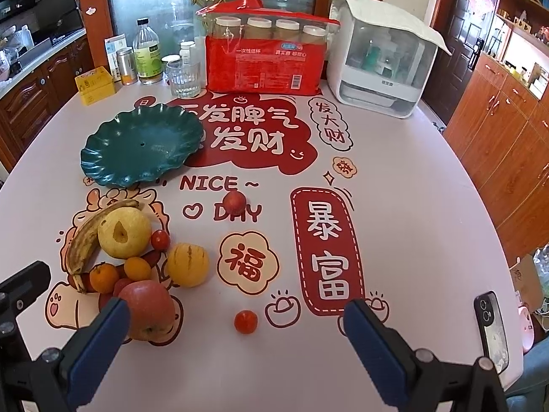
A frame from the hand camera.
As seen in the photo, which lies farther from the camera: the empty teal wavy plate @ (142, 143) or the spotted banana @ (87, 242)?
empty teal wavy plate
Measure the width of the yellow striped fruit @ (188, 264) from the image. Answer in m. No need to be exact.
0.05
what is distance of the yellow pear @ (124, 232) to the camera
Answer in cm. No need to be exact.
31
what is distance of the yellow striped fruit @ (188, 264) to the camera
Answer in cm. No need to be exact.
28
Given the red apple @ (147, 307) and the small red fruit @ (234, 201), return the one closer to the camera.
red apple
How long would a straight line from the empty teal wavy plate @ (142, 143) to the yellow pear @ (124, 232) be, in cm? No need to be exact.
23
